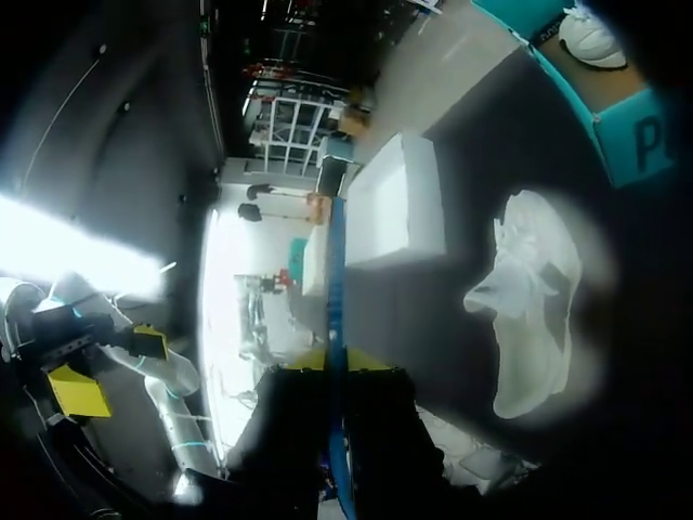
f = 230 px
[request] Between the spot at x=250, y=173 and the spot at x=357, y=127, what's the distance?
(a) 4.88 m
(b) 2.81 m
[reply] b
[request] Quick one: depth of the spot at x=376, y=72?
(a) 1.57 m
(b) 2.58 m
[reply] b
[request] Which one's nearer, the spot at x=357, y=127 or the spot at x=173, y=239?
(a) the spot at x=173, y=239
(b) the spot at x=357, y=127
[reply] b
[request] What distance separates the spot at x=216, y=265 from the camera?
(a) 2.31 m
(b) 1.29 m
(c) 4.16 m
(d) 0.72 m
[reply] c
